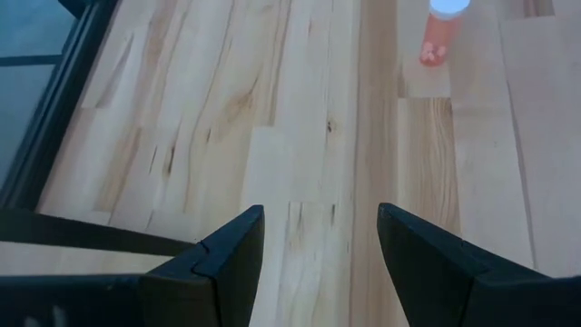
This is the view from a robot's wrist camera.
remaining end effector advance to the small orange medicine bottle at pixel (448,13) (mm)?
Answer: 137 mm
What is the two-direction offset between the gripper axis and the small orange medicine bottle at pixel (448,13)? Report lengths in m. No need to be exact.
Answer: right by 0.10 m, then up by 0.09 m
